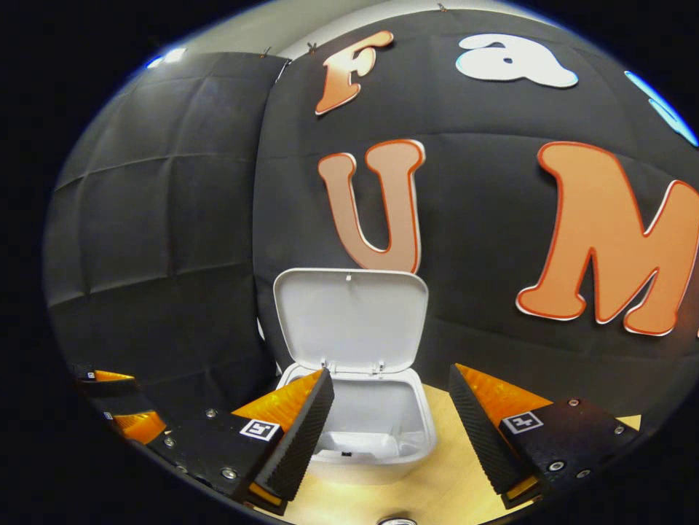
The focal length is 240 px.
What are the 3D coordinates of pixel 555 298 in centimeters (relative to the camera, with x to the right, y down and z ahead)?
(35.3, 7.0, 28.6)

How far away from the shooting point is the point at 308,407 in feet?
0.32

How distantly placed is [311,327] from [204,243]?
1.626 feet

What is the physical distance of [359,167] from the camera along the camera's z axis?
0.49 meters

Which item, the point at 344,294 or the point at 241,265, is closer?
the point at 344,294

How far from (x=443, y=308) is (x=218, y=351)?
695 millimetres

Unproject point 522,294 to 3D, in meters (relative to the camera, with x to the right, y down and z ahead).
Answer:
(0.305, 0.065, 0.333)

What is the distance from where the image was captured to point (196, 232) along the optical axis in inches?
22.64

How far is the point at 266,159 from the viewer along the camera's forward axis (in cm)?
64.8

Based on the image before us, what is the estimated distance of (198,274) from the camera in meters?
0.59

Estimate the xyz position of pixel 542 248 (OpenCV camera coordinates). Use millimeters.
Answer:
(318, -30, 294)

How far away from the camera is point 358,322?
31.6cm

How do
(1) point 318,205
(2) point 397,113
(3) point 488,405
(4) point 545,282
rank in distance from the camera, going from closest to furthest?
(3) point 488,405
(4) point 545,282
(2) point 397,113
(1) point 318,205

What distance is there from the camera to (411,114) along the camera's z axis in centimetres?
38.2

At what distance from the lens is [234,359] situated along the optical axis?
677 millimetres

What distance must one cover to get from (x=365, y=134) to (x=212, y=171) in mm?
465

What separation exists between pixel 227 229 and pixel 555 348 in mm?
907

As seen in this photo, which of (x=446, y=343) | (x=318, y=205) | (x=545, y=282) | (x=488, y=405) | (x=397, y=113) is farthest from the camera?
(x=318, y=205)

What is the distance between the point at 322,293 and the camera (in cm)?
29.8

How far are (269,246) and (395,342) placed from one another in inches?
20.30

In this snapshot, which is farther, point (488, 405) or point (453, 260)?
point (453, 260)

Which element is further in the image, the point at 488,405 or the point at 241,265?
the point at 241,265

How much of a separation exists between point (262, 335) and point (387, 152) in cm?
75.9
